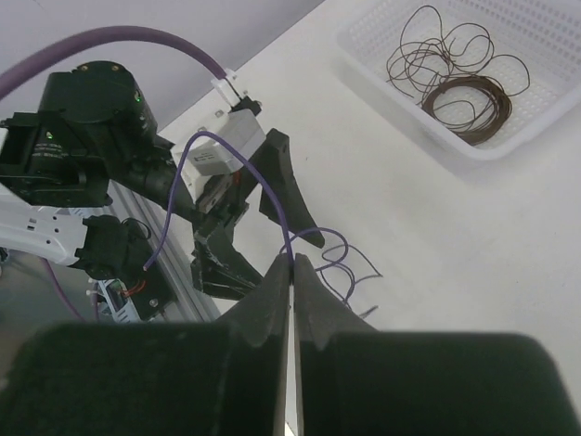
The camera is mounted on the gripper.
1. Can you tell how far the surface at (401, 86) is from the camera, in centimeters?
Depth: 63.9 cm.
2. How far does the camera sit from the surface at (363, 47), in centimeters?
Roughly 64.5 cm from the viewpoint.
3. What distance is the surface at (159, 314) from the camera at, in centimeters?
Estimated at 60.7 cm.
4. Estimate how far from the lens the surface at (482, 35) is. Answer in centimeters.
About 62.3 cm from the camera.
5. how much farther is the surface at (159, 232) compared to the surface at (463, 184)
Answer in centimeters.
Roughly 12.8 cm.
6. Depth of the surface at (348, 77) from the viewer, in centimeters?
It's roughly 68.7 cm from the lens.
